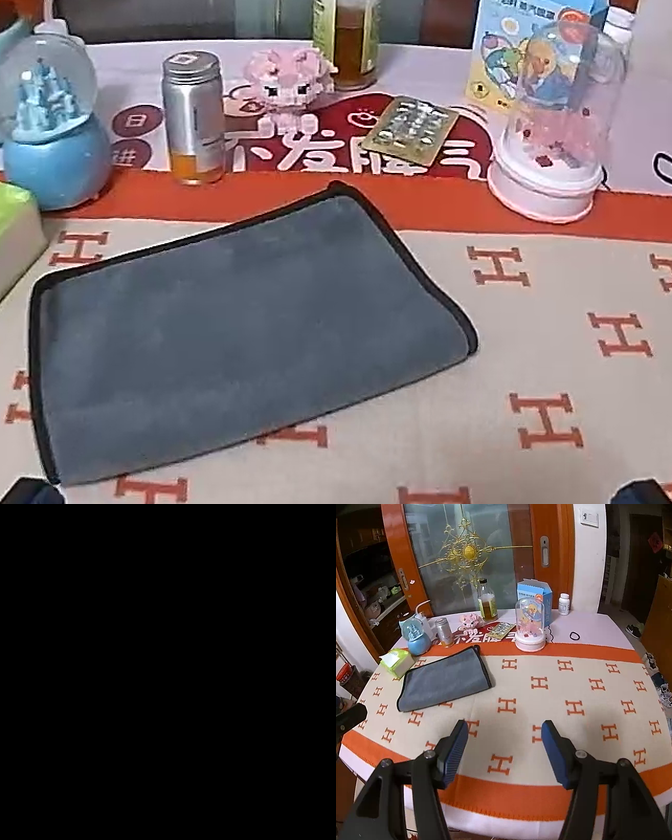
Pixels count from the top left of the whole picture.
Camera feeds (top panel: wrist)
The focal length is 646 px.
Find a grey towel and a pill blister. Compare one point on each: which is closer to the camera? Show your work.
Grey towel: pixel (230, 329), depth ≈ 44.4 cm
Pill blister: pixel (414, 129), depth ≈ 63.8 cm
Compare the depths: 44.4 < 63.8
Answer: grey towel
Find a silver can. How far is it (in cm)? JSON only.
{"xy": [194, 119], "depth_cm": 52.1}
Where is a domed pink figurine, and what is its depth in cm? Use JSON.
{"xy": [555, 119], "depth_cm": 50.0}
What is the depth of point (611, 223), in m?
0.563
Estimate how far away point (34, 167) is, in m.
0.497
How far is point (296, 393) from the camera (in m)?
0.405
